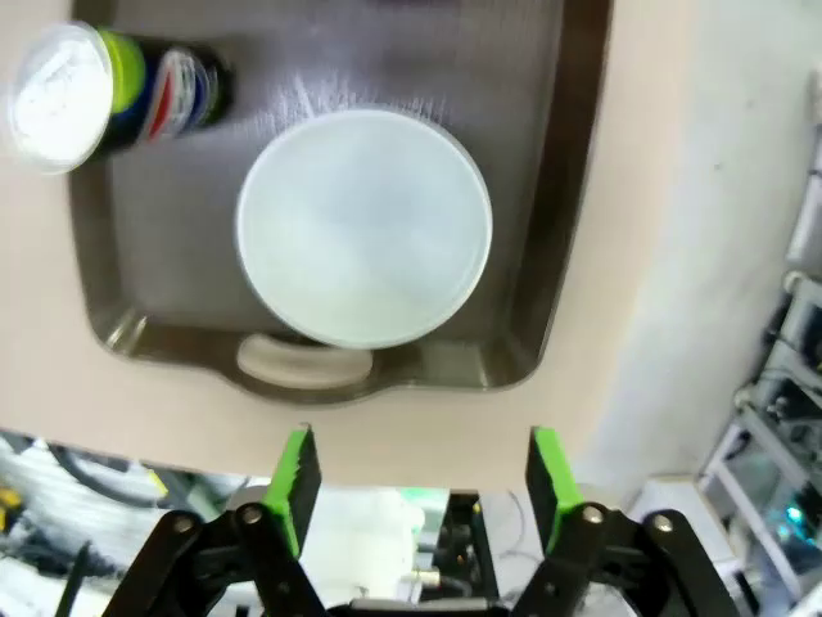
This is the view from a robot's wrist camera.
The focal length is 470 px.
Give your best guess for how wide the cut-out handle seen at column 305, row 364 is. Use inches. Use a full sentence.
To fit around the cut-out handle seen at column 305, row 364, the fingers should spread 1.1 in.
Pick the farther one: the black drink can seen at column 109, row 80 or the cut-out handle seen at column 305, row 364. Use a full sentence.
Of the two, the black drink can seen at column 109, row 80 and the cut-out handle seen at column 305, row 364, the farther is the cut-out handle.
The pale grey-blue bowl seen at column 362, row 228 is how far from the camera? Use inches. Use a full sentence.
From where the picture was taken, the pale grey-blue bowl seen at column 362, row 228 is about 9.9 in away.
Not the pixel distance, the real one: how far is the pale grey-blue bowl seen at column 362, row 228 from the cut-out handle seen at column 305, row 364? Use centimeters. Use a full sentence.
In the real scene, the pale grey-blue bowl seen at column 362, row 228 and the cut-out handle seen at column 305, row 364 are separated by 9.7 cm, point to point.
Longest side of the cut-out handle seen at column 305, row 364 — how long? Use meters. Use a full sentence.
Lengthwise, the cut-out handle seen at column 305, row 364 comes in at around 0.084 m.
